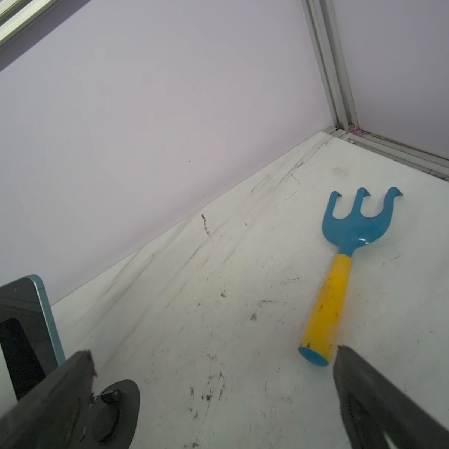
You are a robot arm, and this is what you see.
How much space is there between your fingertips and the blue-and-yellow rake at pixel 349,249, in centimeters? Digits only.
22.2
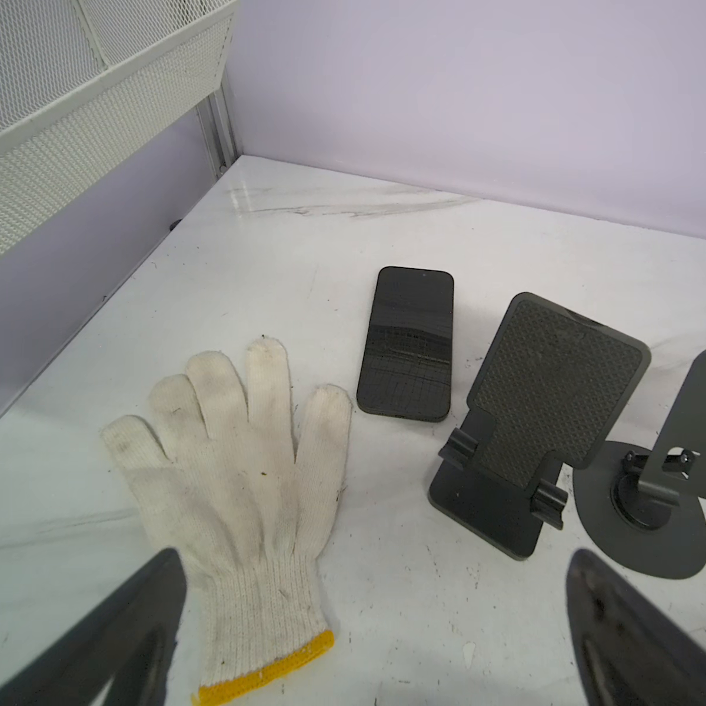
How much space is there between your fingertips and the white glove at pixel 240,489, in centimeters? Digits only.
18.8
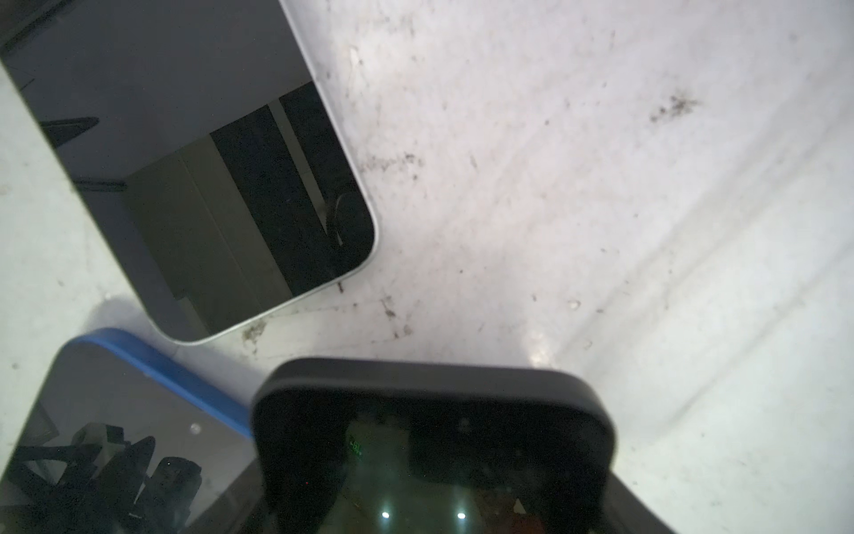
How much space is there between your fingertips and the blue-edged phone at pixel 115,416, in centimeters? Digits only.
9.4
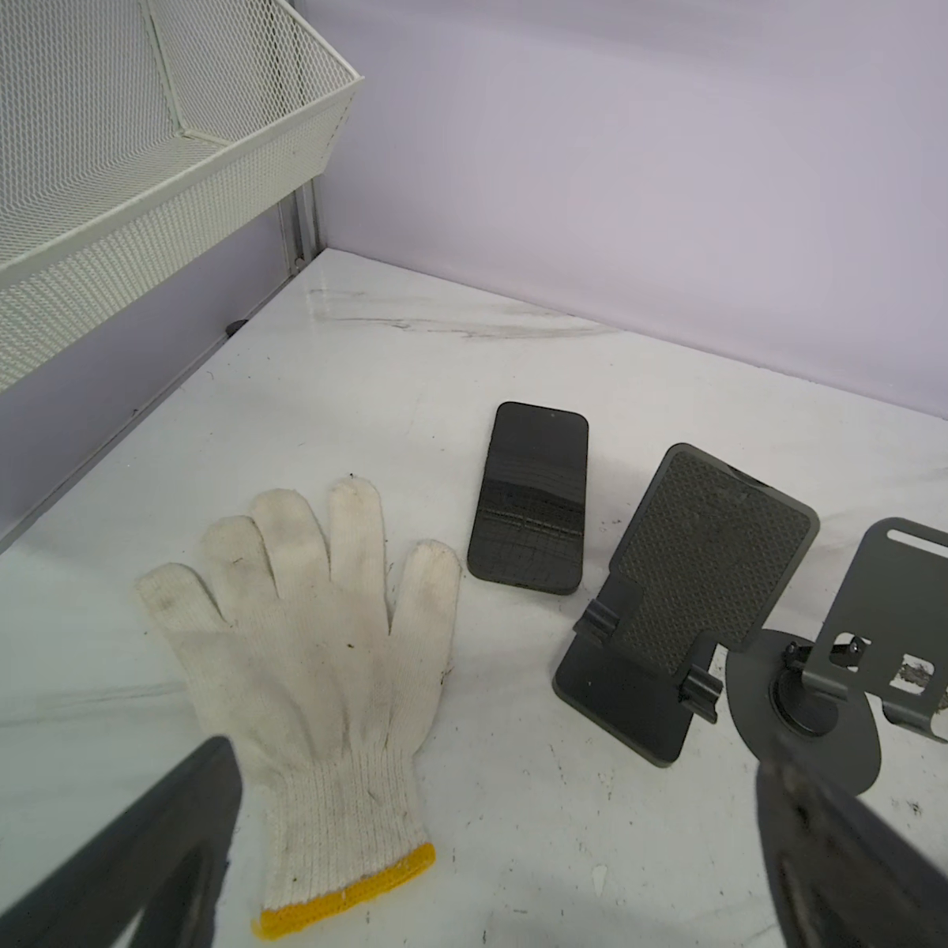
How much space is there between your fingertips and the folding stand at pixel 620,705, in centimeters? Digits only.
20.3
